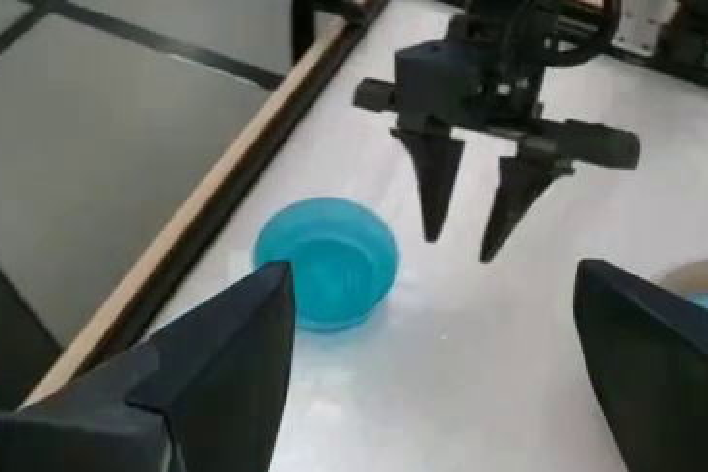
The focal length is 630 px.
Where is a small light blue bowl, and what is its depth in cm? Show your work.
Location: (326, 236)
Edges: (291, 205), (369, 313)
Apparent span = sqrt((369 - 291)**2 + (313 - 205)**2) = 133 px
Real span ~ 11.2 cm
Distance = focal length * real span / apparent span = 630 * 11.2 / 133 = 53.1 cm
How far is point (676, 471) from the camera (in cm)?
7.6
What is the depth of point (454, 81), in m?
0.352
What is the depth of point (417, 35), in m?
0.783
